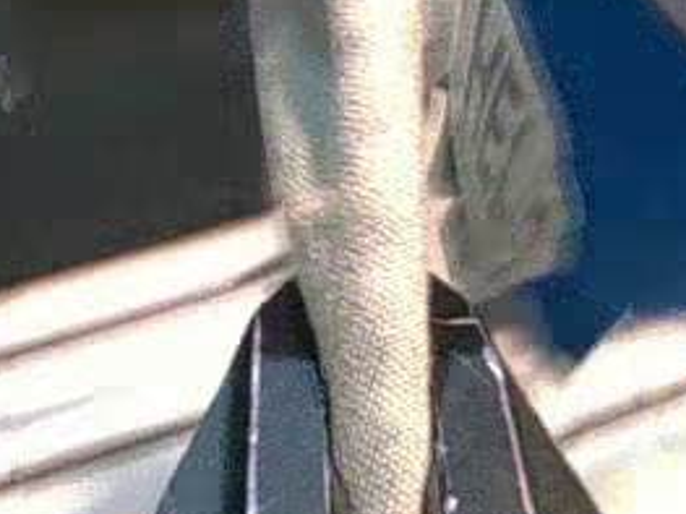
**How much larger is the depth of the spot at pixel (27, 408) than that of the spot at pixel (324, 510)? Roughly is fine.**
About 0.82 m.

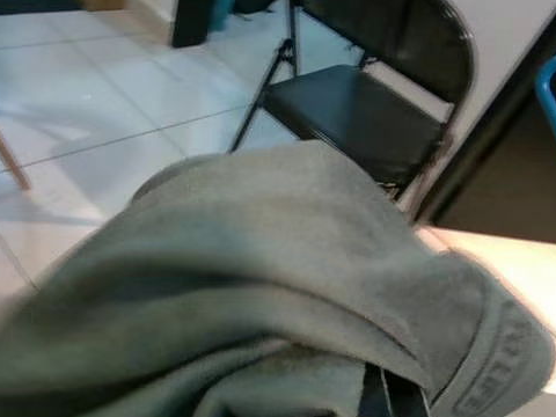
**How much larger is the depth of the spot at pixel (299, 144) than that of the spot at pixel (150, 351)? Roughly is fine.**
About 0.05 m.

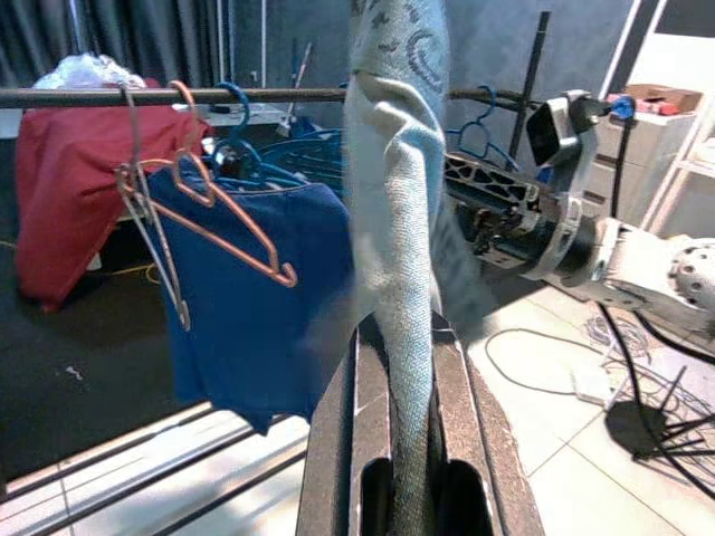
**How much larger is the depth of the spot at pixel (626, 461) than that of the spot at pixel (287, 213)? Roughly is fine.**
About 0.62 m.

